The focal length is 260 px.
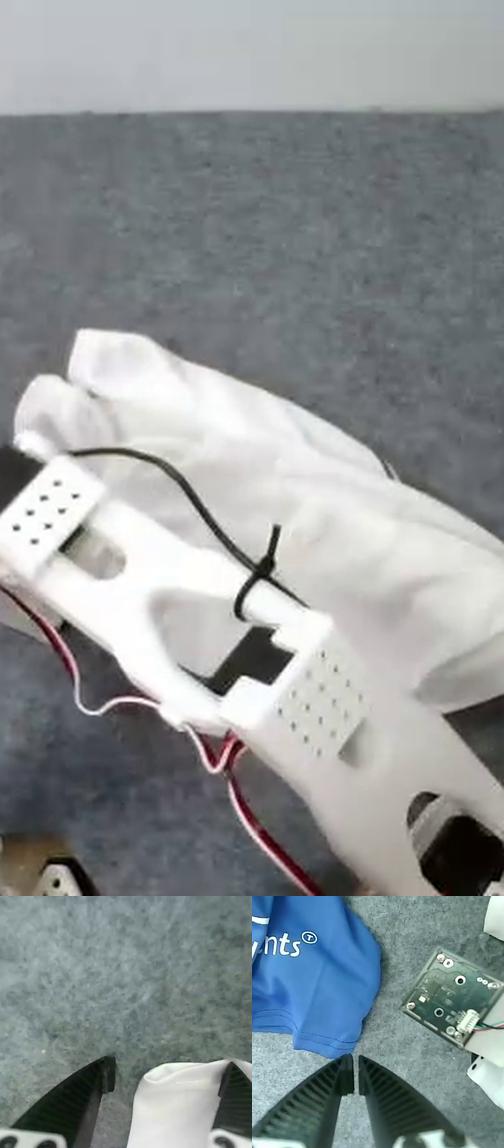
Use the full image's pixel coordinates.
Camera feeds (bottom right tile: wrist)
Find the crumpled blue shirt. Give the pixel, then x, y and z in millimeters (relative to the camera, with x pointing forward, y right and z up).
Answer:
(297, 968), at (194, -62, 41)

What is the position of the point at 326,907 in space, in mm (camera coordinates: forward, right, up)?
(199, -40, 89)

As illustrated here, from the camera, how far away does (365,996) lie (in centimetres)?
20.2

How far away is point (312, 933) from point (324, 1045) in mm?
90

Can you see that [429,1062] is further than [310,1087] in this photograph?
Yes

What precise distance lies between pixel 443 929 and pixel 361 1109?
18.5cm

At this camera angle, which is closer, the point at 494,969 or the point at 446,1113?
the point at 494,969

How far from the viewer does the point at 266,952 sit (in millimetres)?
194

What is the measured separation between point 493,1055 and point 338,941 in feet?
0.447

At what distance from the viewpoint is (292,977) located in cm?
19.3

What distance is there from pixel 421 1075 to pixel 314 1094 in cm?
16.5

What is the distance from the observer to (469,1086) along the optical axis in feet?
0.821

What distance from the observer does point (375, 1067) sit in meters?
0.121

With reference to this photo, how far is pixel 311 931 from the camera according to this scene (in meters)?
0.200

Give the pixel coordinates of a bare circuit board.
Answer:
[448,1000]

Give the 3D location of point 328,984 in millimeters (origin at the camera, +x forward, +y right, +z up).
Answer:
(196, -38, 29)

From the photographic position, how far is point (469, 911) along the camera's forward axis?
219 millimetres

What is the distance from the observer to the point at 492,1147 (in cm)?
26.4
